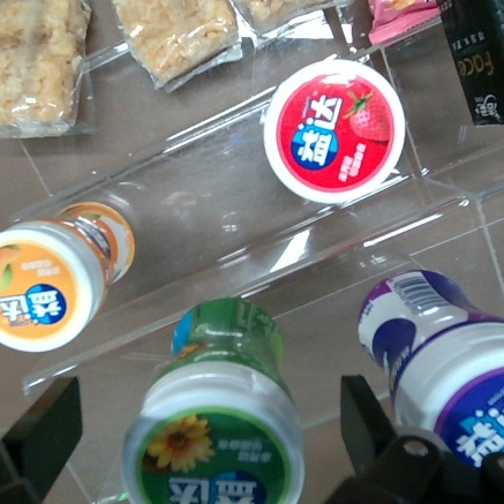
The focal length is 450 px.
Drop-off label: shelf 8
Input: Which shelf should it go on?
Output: It should go on shelf 8.
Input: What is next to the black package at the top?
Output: A pink packet is next to the black package.
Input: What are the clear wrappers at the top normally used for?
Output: Packaging
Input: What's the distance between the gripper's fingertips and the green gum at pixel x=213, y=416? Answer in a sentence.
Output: Measured at the fingertips, my distance to the green gum at pixel x=213, y=416 is 3.0cm.
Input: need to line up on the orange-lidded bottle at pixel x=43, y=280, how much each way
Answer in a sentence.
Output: Relative to where the gripper currently aims, the orange-lidded bottle at pixel x=43, y=280 lies 7.3cm left and 2.8cm up.
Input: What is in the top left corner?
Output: It is a pale, crispy-looking snack block in a clear wrapper.
